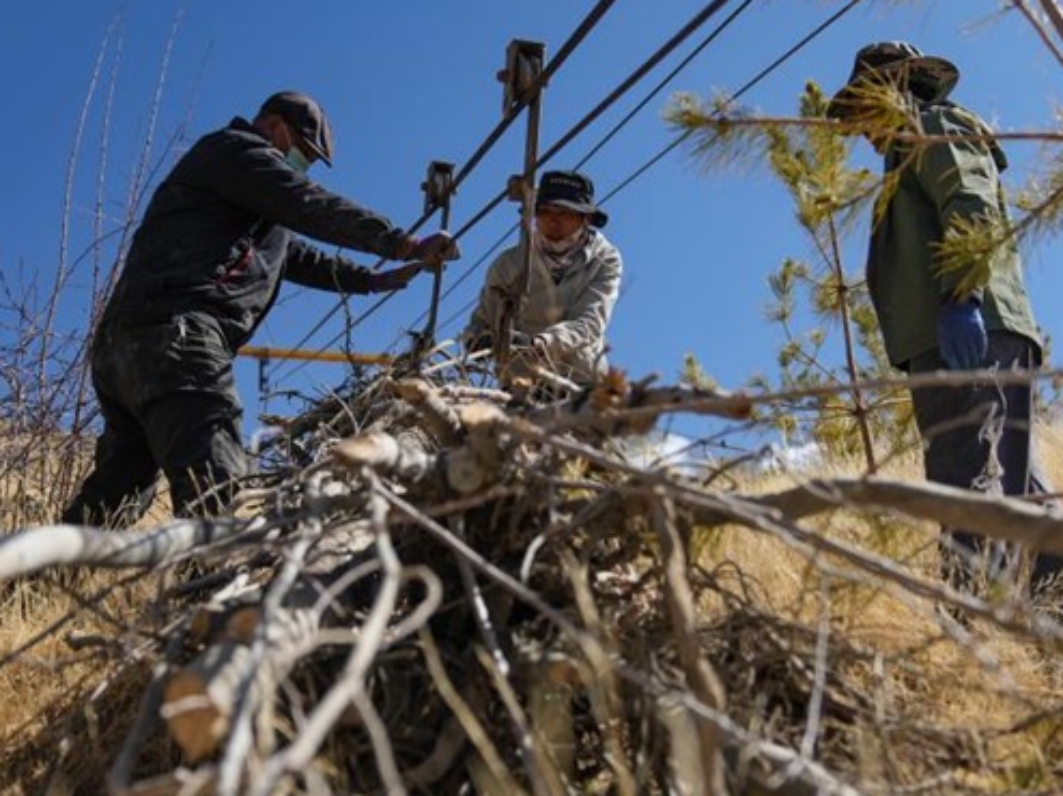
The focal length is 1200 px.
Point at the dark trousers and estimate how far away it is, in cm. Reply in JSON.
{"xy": [986, 457], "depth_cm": 335.8}
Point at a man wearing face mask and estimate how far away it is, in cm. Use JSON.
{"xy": [954, 300], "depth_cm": 340.6}
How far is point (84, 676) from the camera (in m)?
2.458
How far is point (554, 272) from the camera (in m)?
4.470
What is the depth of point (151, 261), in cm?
376.6
